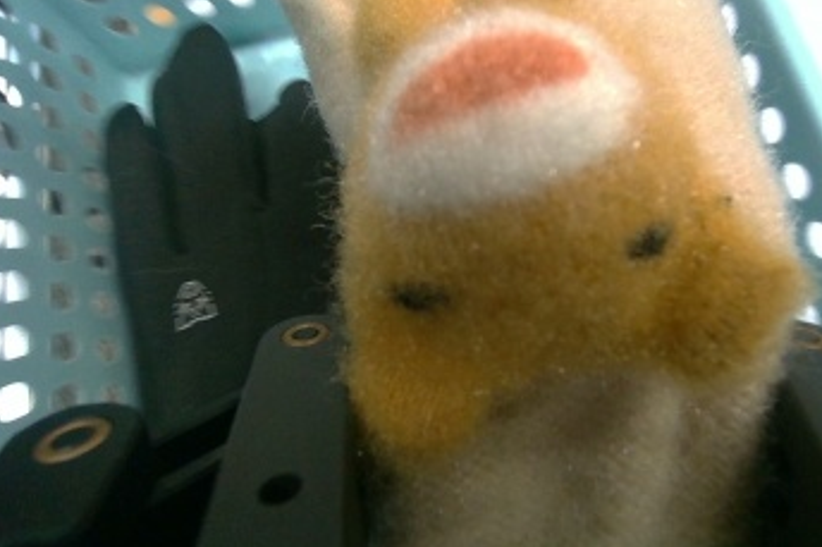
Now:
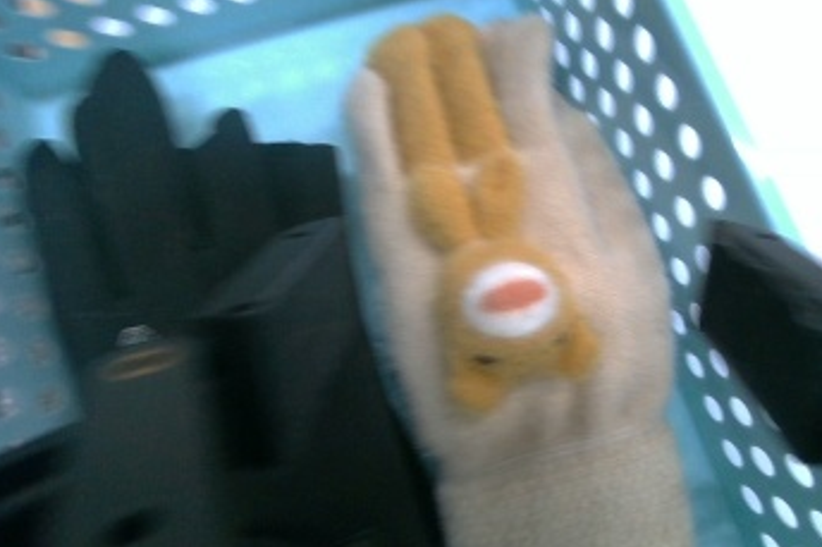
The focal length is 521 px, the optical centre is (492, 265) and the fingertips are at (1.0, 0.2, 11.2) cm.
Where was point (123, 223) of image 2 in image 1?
[189, 184]
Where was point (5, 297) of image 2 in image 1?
[78, 249]
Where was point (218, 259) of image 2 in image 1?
[273, 218]
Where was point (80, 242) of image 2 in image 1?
[148, 200]
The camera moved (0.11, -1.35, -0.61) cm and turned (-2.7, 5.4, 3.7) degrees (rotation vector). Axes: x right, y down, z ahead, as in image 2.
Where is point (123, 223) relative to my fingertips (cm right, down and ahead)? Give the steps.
In image 1: (189, 184)
Lens distortion: small
With the camera's turn undone = (189, 184) rotated by (2.7, -5.4, -3.7) degrees = (111, 176)
Parallax in y = 176 - 223 = -47 px
Pixels from centre = 176 - 265 = -89 px
Depth = (focal length * move down - pixels from centre * move ahead) / parallax = (521 * (-1.35) - (-89) * (-0.61)) / (-47) = (-703.35 - 54.29) / (-47) = -757.64 / (-47) = 16.1 cm
Right of the camera: about -11.6 cm
Down from the camera: about -1.3 cm
From the fingertips = (right, down, depth) - fingertips = (-11.6, -1.3, 16.1) - (1.0, 0.2, 11.2) = (-12.6, -1.5, 4.9) cm
Between the fingers? no
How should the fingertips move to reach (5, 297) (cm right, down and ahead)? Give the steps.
In image 1: (78, 249)
Lens distortion: small
With the camera's turn undone = (78, 249) rotated by (2.7, -5.4, -3.7) degrees = (-11, 253)
Parallax in y = 253 - 297 = -44 px
Pixels from centre = 253 - 265 = -12 px
Depth = (focal length * move down - pixels from centre * move ahead) / parallax = (521 * (-1.35) - (-12) * (-0.61)) / (-44) = (-703.35 - 7.32) / (-44) = -710.67 / (-44) = 16.2 cm
Right of the camera: about -15.3 cm
Down from the camera: about 1.0 cm
From the fingertips = (right, down, depth) - fingertips = (-15.3, 1.0, 16.2) - (1.0, 0.2, 11.2) = (-16.3, 0.8, 5.0) cm
Between the fingers? no
